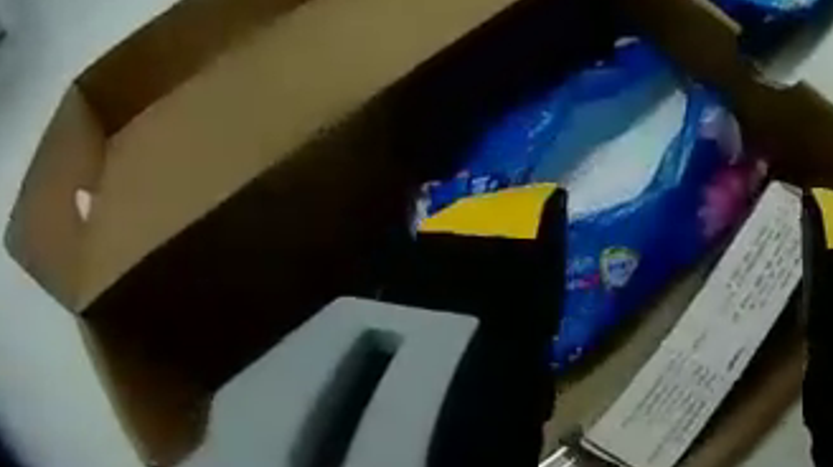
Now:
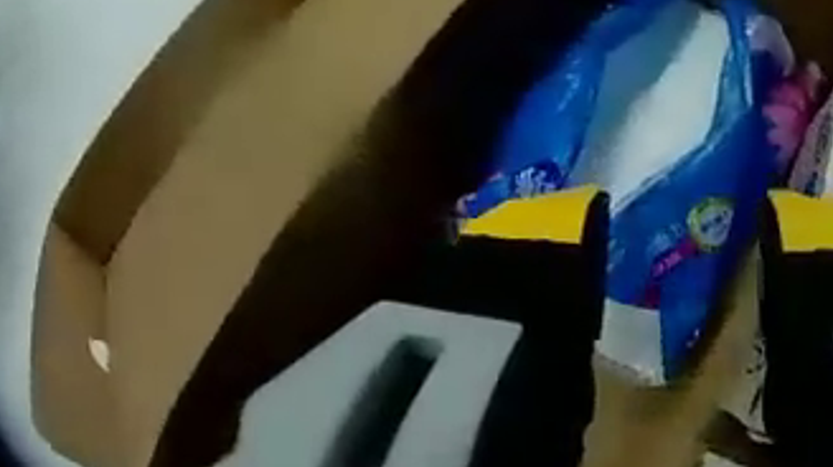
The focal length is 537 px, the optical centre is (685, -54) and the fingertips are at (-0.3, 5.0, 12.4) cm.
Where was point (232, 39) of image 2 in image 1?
out of view
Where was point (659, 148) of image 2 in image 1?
[597, 192]
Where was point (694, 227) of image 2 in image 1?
[603, 264]
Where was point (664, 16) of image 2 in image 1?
[641, 85]
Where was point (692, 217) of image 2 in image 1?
[604, 255]
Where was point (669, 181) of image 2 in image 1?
[594, 221]
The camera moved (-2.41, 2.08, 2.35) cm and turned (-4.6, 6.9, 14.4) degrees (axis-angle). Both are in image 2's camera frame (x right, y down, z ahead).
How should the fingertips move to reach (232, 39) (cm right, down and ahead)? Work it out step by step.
Same point in image 1: out of view, so can't triangulate
Estimated depth: about 18.8 cm
Right of the camera: about -22.0 cm
Down from the camera: about 4.5 cm
Offset = (right, down, depth) - fingertips = (-22.0, 4.5, 18.8) - (-0.3, 5.0, 12.4) = (-21.7, -0.5, 6.4) cm
Between the fingers? no
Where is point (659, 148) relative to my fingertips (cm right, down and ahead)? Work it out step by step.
Same point in image 1: (597, 192)
Lens distortion: large, but it mostly cancels out here
Without the rotation = (597, 192) rotated by (4.6, -6.9, -14.4) degrees = (592, 168)
Parallax in x = 592 - 659 = -67 px
Pixels from centre = 592 - 685 = -93 px
Depth = (focal length * move right - pixels from centre * move ahead) / parallax = (537 * (-2.41) - (-93) * 2.35) / (-67) = (-1294.17 - (-218.55)) / (-67) = -1075.62 / (-67) = 16.1 cm
Right of the camera: about -0.8 cm
Down from the camera: about 6.3 cm
Offset = (right, down, depth) - fingertips = (-0.8, 6.3, 16.1) - (-0.3, 5.0, 12.4) = (-0.5, 1.3, 3.7) cm
Between the fingers? no
